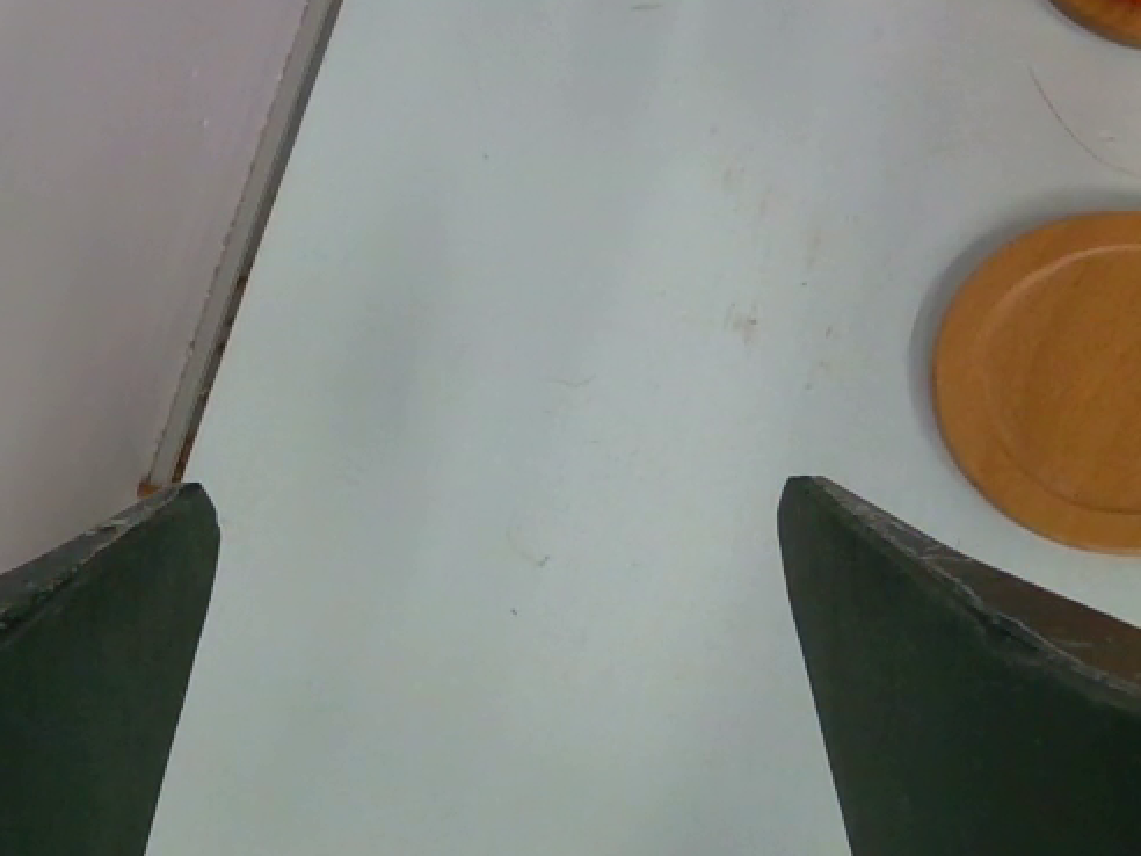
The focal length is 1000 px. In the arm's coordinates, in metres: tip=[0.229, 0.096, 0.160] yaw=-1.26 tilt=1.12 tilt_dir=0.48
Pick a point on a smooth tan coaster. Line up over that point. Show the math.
Smooth tan coaster: pixel (1132, 379)
Spot straight below the gripper: (671, 554)
Error right in the picture ≈ 0.123 m
Error up in the picture ≈ 0.042 m
Picture right, in the arm's axes = (cos(yaw), sin(yaw)) = (cos(-1.26), sin(-1.26)) = (0.306, -0.952)
Picture up, in the arm's axes = (-sin(yaw), cos(yaw)) = (0.952, 0.306)
Move = error right * picture right + error up * picture up = 0.123 * (0.306, -0.952) + 0.042 * (0.952, 0.306) = (0.078, -0.104) m
Goal = tip + move = (0.229, 0.096) + (0.078, -0.104) = (0.307, -0.008) m
Distance to move = sqrt(0.078^2 + (-0.104)^2) = 0.130 m
Lined up already (within 0.02 m)? 0.130 >= 0.02, so no
